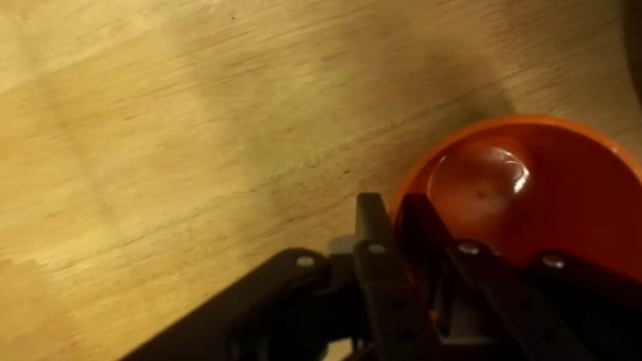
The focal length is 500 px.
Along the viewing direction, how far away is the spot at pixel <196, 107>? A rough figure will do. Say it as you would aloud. Twenty-three centimetres
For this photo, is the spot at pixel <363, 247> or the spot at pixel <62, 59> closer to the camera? The spot at pixel <363, 247>
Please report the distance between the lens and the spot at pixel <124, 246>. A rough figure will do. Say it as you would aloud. Twenty-four centimetres
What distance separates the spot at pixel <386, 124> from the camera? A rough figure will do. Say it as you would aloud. Twenty-three centimetres
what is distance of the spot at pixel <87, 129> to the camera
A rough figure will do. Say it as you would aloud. Twenty-three centimetres
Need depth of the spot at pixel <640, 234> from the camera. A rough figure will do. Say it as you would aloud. Seventeen centimetres
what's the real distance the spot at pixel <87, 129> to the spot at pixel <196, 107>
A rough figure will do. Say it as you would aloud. Five centimetres
